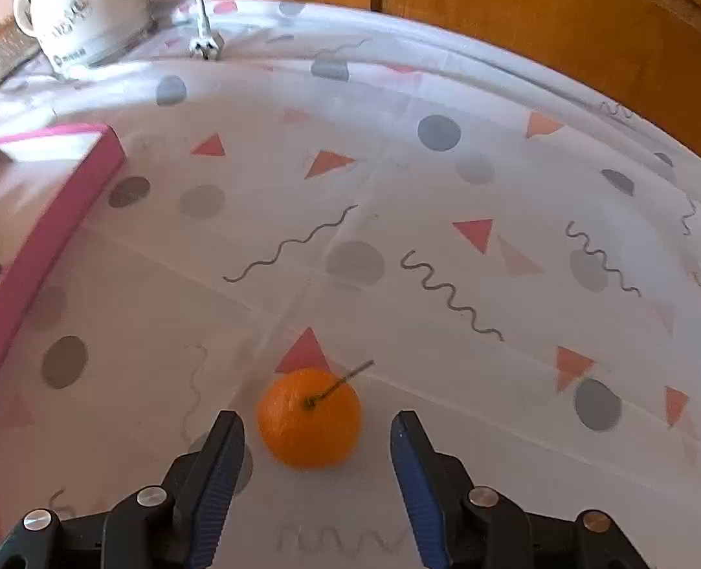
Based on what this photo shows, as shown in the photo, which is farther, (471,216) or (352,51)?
(352,51)

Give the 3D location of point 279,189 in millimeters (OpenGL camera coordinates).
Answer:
(-42, 58, -233)

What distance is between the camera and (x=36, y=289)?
0.185 meters

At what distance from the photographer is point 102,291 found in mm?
189

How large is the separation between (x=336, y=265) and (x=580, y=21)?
315 millimetres

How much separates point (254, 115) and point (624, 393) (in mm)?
300

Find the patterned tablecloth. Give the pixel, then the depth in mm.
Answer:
[455,174], 247 mm

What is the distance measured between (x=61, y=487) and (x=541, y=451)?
226 mm

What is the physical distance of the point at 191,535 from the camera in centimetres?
6.0

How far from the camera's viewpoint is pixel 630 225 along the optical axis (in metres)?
0.218

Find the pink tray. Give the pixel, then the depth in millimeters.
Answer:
[21,277], 170 millimeters

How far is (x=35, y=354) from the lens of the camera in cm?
16.5

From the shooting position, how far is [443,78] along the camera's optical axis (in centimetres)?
25.1

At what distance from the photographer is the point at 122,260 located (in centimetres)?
20.0

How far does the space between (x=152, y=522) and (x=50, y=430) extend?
141mm

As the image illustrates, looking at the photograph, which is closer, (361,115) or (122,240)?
(122,240)

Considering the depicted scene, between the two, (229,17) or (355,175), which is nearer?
(355,175)

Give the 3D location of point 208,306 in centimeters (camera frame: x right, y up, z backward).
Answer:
(-7.0, -1.0, -18.8)

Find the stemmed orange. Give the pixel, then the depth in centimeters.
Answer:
(309, 418), 13.2 centimeters

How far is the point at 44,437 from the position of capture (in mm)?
143
